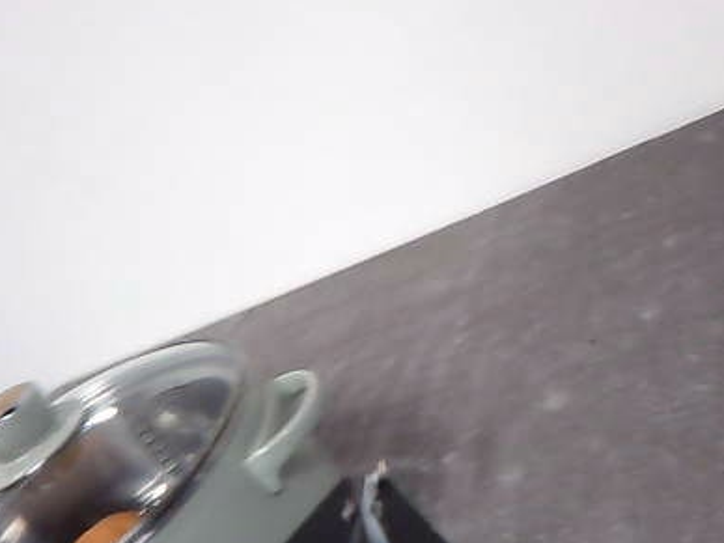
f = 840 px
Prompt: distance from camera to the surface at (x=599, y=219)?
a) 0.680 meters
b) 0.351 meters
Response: a)

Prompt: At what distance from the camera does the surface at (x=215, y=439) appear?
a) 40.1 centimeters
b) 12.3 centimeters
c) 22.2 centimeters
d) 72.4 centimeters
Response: a)

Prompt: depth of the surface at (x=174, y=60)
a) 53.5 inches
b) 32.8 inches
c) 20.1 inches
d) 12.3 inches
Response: b)

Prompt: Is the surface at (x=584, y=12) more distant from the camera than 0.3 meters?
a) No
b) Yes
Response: b)

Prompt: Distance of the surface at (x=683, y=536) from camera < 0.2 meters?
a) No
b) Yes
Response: a)

